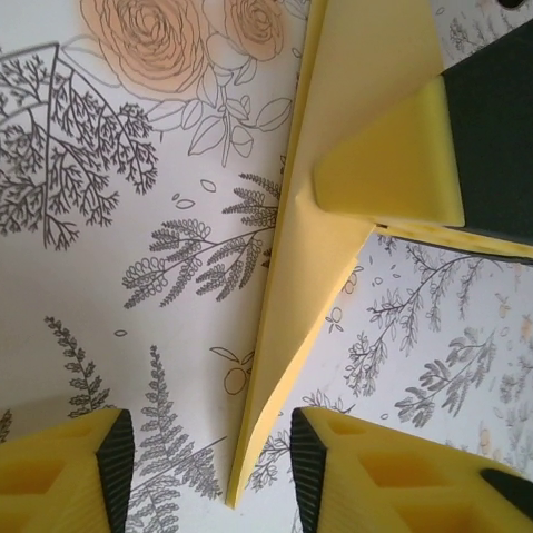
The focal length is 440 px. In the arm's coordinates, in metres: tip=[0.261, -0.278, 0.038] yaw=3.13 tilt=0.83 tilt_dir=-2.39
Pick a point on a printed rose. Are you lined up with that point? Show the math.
Printed rose: pixel (151, 39)
Going straight down, the gripper lands at: (154, 406)
Gap right in the picture ≈ -0.002 m
Gap up in the picture ≈ 0.098 m
Picture right, in the arm's axes = (cos(yaw), sin(yaw)) = (cos(3.13), sin(3.13)) = (-1.000, 0.012)
Picture up, in the arm's axes = (-sin(yaw), cos(yaw)) = (-0.012, -1.000)
Move = gap right × picture right + gap up × picture up = -0.002 × (-1.000, 0.012) + 0.098 × (-0.012, -1.000) = (0.001, -0.098) m
Goal = tip + move = (0.261, -0.278) + (0.001, -0.098) = (0.262, -0.376) m
Length of the move = √(0.001² + (-0.098)²) = 0.098 m
Lined up (within 0.02 m)? 0.098 ≥ 0.02, so no
